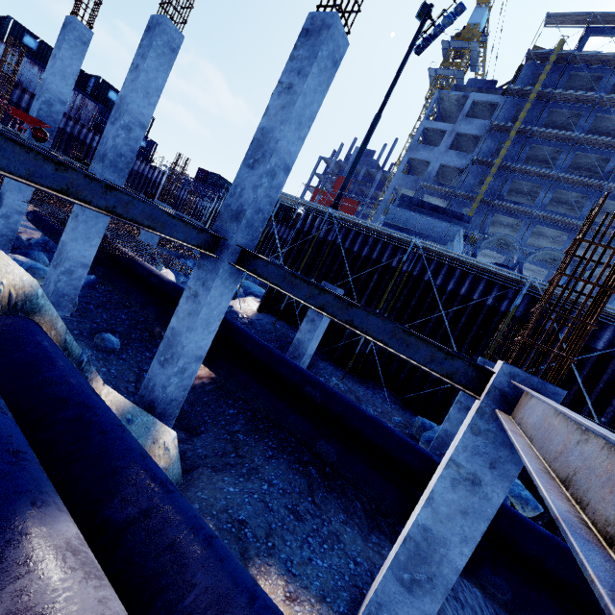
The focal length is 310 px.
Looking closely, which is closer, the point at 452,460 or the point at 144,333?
the point at 452,460

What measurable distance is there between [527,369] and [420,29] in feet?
62.8

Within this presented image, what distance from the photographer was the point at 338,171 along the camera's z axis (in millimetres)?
74812

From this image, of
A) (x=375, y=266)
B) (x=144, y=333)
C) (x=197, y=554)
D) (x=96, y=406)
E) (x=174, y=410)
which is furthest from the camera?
(x=375, y=266)

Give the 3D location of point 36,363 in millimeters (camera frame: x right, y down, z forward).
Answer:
(-3085, 639, 3494)

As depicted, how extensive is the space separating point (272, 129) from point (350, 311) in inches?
138

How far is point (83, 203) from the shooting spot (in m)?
3.66

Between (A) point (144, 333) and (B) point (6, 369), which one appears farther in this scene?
(A) point (144, 333)

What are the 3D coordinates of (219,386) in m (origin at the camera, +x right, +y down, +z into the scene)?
(-2.60, 2.35, 9.10)

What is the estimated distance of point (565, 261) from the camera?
11.3ft

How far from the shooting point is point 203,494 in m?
5.50

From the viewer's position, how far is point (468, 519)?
337 cm

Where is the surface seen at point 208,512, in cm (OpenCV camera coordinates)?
(-164, 339, 508)

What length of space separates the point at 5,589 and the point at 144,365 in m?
8.99

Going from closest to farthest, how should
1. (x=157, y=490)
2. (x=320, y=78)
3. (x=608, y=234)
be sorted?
(x=157, y=490) → (x=320, y=78) → (x=608, y=234)

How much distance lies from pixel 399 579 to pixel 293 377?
164 inches

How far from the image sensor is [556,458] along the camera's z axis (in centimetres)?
180

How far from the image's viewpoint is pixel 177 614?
6.50 feet

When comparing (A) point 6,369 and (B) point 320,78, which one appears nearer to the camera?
(A) point 6,369

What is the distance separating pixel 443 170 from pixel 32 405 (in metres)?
44.9

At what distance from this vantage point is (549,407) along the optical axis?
2.35 meters

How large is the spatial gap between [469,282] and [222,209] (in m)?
10.3

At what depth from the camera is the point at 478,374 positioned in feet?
12.3
